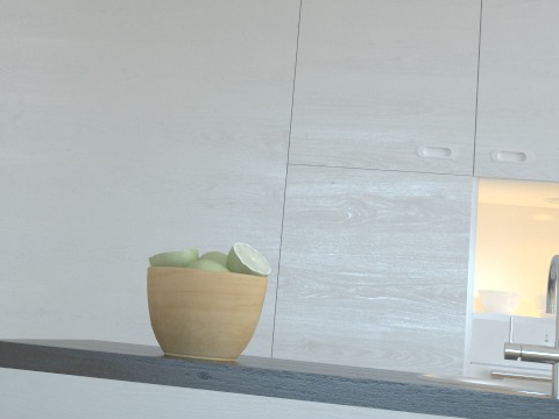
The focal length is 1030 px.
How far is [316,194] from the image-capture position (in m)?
3.41

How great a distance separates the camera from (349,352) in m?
3.34

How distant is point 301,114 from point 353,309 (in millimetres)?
662

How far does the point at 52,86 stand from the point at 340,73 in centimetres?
101

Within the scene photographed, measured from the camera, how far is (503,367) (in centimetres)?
331

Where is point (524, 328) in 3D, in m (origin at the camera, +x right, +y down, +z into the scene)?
(0.76, 0.37, 3.30)

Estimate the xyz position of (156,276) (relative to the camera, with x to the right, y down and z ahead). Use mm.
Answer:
(-202, 109, 1698)

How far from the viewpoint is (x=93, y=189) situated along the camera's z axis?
11.5ft

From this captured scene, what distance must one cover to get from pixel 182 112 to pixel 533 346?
6.97 feet

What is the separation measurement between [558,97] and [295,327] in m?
1.12

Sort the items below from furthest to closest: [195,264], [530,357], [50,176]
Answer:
[50,176] → [195,264] → [530,357]

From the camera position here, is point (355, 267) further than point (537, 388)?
Yes

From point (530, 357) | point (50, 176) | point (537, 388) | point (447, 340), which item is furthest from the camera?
point (50, 176)

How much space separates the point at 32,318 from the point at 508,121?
171cm

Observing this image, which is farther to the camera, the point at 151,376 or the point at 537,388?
the point at 537,388

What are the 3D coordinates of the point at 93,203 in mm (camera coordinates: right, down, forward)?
(-635, -22, 3505)

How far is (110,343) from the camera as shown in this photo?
2.04m

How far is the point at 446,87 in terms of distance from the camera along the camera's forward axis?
3398mm

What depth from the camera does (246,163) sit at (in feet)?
11.3

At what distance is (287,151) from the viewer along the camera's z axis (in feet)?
11.3

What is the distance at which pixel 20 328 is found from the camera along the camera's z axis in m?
3.48

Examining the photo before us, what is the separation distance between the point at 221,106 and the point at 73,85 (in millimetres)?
538

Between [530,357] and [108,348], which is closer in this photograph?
[530,357]
